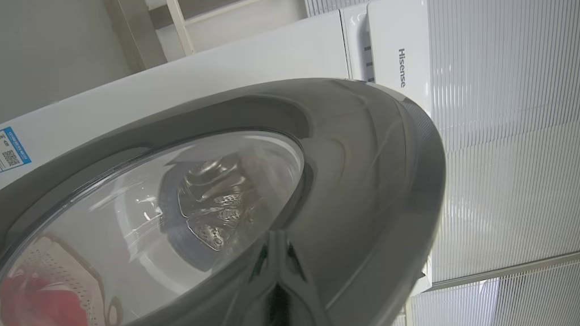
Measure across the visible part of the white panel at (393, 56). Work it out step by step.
True span ~ 8.3 cm
Opposite edges: (372, 58), (429, 54)
Apparent span = sqrt((429 - 372)**2 + (58 - 54)**2) = 57 px
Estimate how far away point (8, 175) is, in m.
0.474
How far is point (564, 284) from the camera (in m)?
1.644
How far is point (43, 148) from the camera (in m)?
0.450
